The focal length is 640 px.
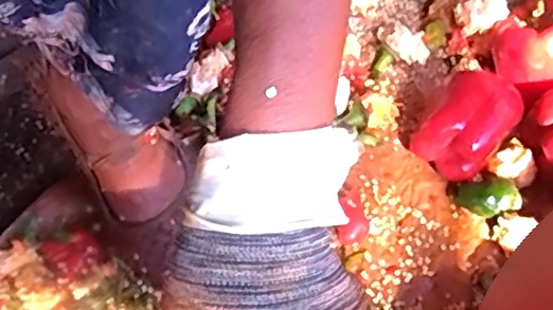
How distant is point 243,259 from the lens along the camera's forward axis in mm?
258

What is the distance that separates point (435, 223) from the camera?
53.2cm

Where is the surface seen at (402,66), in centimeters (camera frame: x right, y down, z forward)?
(12.1, -8.6, 62.1)

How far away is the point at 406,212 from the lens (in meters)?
0.534

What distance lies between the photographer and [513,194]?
1.705 ft

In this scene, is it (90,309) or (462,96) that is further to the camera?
(462,96)

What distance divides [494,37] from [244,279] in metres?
0.422

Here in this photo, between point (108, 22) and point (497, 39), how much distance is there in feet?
1.431

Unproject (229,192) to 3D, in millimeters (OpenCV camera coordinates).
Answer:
(-19, 15, 259)

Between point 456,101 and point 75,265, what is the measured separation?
32.1cm

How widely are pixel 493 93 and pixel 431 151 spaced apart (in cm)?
6.8

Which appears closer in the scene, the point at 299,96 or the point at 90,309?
the point at 299,96

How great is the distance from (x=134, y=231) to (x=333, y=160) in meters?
0.232

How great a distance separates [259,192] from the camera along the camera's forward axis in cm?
26.1

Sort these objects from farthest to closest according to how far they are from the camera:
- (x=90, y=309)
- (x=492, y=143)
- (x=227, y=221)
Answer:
(x=492, y=143), (x=90, y=309), (x=227, y=221)

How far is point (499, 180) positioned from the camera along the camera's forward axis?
51.9 cm

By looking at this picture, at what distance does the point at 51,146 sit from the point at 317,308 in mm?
364

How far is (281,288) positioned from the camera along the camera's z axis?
0.258 meters

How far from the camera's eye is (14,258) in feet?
1.482

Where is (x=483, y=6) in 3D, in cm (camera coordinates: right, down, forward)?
(18.7, -13.4, 58.3)

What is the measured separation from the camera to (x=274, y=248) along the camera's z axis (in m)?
0.262

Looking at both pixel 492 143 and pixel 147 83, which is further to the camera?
pixel 492 143

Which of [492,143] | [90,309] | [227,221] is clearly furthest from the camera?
[492,143]
